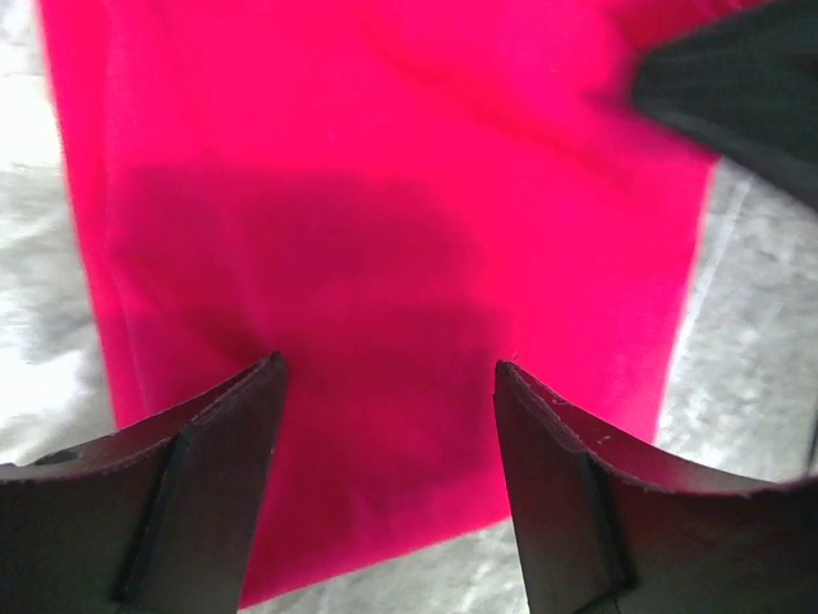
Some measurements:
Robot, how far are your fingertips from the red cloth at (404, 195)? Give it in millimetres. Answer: 57 mm.
